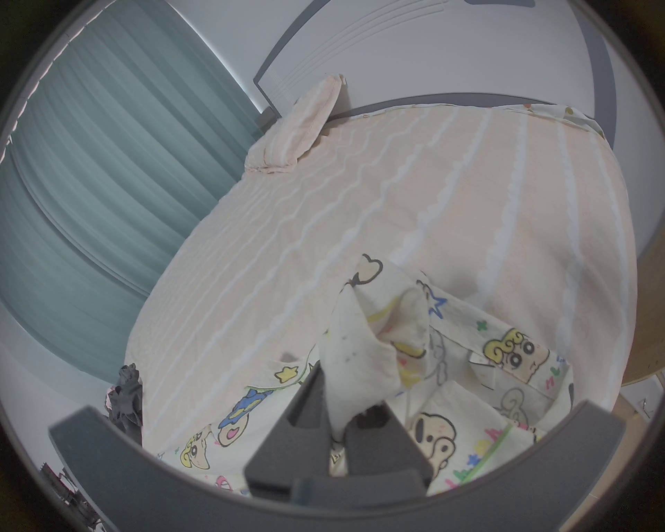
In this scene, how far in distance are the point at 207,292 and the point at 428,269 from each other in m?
0.42

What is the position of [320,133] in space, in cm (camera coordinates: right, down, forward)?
(-4.1, -49.5, 57.4)

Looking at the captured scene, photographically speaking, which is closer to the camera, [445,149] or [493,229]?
[493,229]

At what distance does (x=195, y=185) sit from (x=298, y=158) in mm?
1085

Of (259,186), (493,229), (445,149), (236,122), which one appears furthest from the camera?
(236,122)

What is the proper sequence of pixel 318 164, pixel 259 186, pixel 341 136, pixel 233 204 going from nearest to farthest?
1. pixel 318 164
2. pixel 341 136
3. pixel 259 186
4. pixel 233 204

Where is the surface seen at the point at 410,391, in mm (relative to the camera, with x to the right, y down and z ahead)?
(54, 85, 101)

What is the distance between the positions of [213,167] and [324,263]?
1464 mm

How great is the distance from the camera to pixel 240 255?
350 mm

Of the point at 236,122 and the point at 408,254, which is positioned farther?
the point at 236,122

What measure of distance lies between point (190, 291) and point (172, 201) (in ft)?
3.65

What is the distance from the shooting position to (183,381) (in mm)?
239

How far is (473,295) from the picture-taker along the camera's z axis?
117mm

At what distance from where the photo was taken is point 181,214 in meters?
1.08

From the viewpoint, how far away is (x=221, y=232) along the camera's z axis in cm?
53.0

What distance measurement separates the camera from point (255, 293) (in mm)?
254

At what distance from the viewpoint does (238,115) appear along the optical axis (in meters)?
1.05

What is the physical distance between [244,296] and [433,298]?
25.8 centimetres

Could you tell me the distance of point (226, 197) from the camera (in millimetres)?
885

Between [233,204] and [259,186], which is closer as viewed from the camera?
[259,186]

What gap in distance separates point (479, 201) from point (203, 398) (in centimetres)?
44.4

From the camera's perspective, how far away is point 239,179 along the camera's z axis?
1282 mm

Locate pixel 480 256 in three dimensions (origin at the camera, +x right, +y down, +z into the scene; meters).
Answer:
(0.129, -0.009, 0.128)
